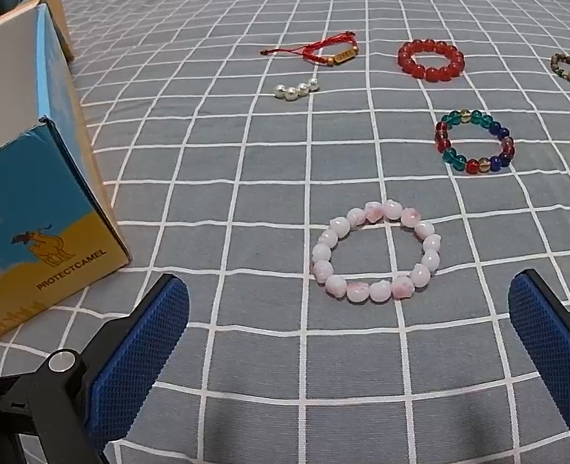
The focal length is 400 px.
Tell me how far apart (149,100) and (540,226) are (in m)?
0.345

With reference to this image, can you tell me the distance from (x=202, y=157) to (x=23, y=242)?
0.150 metres

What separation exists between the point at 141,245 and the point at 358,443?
17.6cm

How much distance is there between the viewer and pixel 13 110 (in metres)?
0.322

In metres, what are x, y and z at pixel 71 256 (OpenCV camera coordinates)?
(-0.128, 0.019, 0.214)

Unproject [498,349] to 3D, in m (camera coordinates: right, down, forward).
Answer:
(0.102, 0.062, 0.172)

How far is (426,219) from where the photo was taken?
0.234 m

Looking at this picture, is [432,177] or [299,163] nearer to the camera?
[432,177]

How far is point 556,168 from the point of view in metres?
0.242

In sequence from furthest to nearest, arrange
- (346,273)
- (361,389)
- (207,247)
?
(207,247)
(346,273)
(361,389)

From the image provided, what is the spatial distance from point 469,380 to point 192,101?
309 mm

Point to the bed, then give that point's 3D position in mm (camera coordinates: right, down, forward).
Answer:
(350, 457), at (25, 102, 157)

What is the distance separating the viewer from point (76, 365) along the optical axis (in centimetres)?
7.5

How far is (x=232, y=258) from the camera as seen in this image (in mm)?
234

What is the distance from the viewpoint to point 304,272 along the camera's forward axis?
0.222 m

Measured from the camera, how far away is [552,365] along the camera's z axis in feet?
0.255

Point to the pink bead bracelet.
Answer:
(376, 250)

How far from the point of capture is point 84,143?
272mm

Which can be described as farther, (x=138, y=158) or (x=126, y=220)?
(x=138, y=158)
